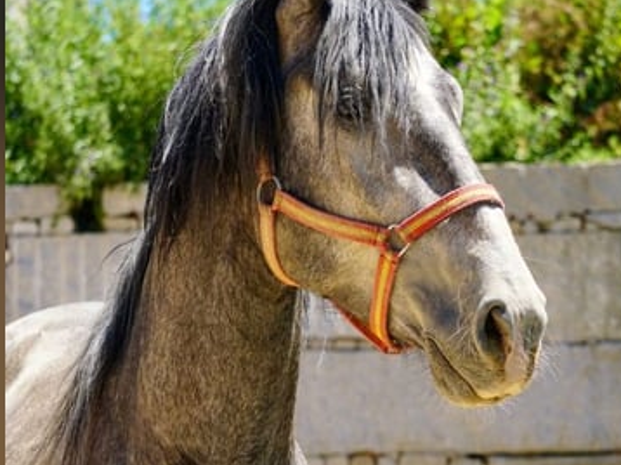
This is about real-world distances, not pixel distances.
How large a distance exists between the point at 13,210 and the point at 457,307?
507 cm

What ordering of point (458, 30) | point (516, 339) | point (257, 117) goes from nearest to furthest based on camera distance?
point (516, 339) < point (257, 117) < point (458, 30)

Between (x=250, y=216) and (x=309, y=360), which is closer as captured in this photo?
(x=250, y=216)

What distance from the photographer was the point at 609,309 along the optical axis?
5.83 meters

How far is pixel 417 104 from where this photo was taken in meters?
1.73

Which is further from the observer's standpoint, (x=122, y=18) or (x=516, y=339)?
(x=122, y=18)

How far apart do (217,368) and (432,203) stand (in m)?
0.49

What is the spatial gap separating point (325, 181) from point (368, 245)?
135 millimetres

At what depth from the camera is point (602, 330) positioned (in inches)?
229

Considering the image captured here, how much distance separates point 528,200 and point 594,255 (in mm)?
436

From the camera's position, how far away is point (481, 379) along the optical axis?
156cm

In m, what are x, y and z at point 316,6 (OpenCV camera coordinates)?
(0.01, -0.35, 1.85)

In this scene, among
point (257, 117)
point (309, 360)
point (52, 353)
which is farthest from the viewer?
point (309, 360)

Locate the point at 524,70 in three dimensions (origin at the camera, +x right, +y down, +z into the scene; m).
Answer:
(1.25, -0.94, 6.91)

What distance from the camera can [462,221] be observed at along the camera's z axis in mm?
1633

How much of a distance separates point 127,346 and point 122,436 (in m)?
0.17

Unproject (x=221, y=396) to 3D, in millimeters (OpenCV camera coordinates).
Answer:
(-147, 269, 1902)

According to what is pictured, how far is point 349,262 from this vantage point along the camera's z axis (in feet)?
5.67

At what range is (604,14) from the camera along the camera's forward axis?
685 centimetres

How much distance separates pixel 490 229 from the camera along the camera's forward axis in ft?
5.33

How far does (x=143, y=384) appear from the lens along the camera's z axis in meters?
2.00

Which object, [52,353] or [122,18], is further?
[122,18]

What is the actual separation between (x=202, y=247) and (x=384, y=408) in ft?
12.9
